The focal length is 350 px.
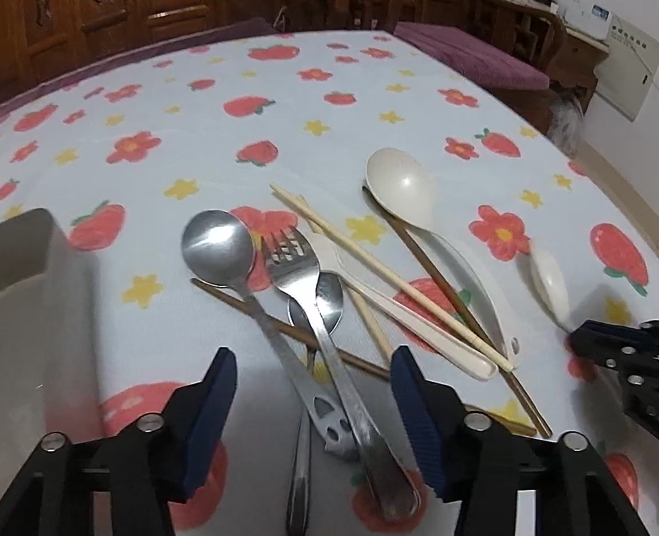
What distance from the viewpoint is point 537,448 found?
66 mm

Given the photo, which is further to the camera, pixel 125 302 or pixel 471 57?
pixel 471 57

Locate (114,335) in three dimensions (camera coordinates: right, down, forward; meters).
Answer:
(-0.122, 0.039, 0.169)

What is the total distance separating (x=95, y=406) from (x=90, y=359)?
0.089ft

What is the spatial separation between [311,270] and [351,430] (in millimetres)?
83

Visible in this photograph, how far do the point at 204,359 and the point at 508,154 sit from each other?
1.079ft

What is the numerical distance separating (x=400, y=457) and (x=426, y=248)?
0.132 meters

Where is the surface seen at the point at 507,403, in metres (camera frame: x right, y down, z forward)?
(0.096, 0.073, 0.160)

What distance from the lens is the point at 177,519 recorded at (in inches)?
4.56

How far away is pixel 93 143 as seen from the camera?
0.288 m

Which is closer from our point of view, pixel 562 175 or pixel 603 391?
pixel 603 391

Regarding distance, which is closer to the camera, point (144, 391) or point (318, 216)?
point (144, 391)

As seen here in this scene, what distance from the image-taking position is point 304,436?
0.484 feet

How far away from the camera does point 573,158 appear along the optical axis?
135.3 cm

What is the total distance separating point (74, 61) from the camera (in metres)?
0.767

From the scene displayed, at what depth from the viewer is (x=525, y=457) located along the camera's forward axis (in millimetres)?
64

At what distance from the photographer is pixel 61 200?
9.20 inches

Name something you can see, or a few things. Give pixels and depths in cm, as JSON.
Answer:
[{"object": "flower-print tablecloth", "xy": [213, 146], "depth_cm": 28.1}, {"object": "metal fork", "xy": [309, 290], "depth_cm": 17.7}]
